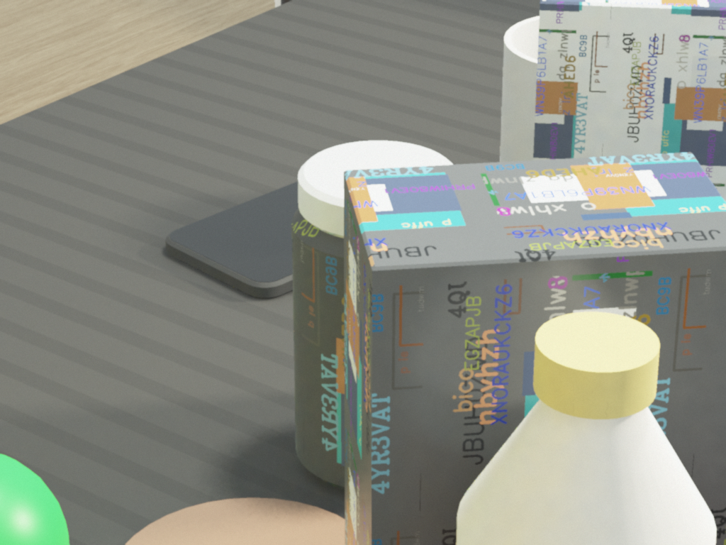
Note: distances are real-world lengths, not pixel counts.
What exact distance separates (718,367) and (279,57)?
2.044 ft

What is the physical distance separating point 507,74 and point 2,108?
8.242 feet

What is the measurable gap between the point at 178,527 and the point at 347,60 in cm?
47.4

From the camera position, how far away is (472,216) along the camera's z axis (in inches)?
21.16

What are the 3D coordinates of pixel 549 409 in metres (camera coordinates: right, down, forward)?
(0.045, 0.033, 0.478)

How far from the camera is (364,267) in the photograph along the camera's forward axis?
0.527 metres

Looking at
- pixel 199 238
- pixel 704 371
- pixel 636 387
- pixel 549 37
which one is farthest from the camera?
pixel 199 238

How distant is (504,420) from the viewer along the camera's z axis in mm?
537

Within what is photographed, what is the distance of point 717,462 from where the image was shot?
552mm

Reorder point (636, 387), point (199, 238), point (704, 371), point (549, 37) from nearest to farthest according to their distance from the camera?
1. point (636, 387)
2. point (704, 371)
3. point (549, 37)
4. point (199, 238)

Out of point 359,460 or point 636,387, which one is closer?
point 636,387

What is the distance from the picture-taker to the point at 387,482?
21.29 inches

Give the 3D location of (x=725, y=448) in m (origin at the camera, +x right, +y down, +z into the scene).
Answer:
(0.102, 0.049, 0.550)

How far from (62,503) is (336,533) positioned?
0.104m

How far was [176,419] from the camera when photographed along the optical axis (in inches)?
30.49

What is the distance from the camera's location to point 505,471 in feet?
1.598

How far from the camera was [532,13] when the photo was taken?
119.2 cm

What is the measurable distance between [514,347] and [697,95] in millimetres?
177

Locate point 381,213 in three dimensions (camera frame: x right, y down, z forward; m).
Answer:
(0.005, -0.016, 0.539)

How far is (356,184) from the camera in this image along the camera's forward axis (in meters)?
0.556

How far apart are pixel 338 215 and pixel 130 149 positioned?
35.5 centimetres

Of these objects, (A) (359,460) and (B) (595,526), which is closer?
(B) (595,526)
